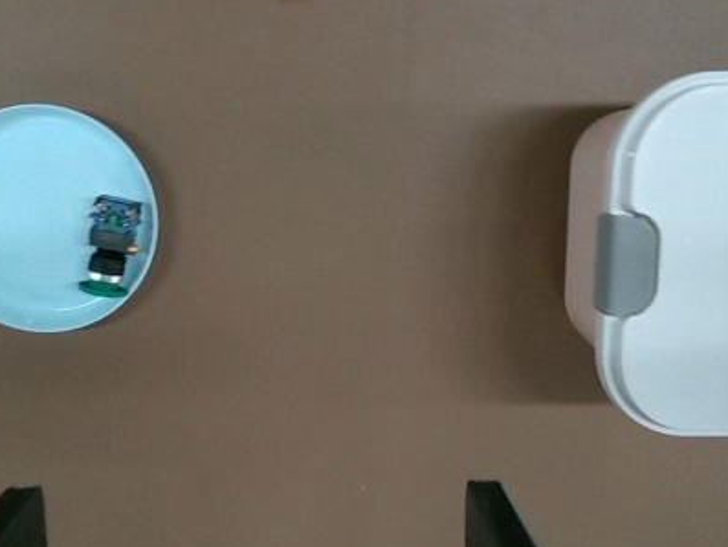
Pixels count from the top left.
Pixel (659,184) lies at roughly 45.0 centimeters from the camera.
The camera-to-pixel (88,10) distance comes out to 52.9 centimeters.
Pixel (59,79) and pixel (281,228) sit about 21.4 centimeters from each other.
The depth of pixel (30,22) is 52.7 centimeters.
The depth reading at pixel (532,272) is 61.4 centimeters.
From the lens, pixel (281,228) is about 58.4 centimeters away.
